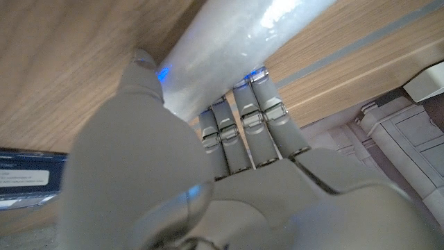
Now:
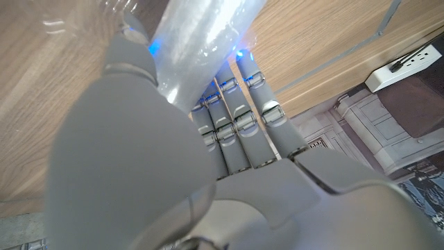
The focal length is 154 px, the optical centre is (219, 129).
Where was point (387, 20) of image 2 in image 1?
out of view
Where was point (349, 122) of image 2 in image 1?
[379, 144]
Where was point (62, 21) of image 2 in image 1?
out of view
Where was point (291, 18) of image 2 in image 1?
out of view
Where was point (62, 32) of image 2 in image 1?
out of view
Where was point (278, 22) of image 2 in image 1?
out of view
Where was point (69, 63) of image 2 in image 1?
out of view
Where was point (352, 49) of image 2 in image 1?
out of view
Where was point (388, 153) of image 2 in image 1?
out of view
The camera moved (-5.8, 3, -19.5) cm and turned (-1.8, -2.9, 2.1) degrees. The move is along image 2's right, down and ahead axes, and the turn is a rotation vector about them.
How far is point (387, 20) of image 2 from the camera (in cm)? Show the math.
Match in image 1: out of view, so can't triangulate
Depth ≈ 28.4 cm
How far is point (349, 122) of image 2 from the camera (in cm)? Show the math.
Match in image 1: (379, 144)
Lens distortion: small
Corrected for the turn = (379, 144) rotated by (1.8, 2.9, -2.1) degrees = (396, 134)
Parallax in x = 396 - 349 = 47 px
Pixels from centre = 396 - 219 = 177 px
Depth = (focal length * move right - pixels from centre * move ahead) / parallax = (154 * (-5.8) - 177 * (-19.5)) / 47 = (-893.2 - (-3451.5)) / 47 = 2558.3 / 47 = 54.4 cm
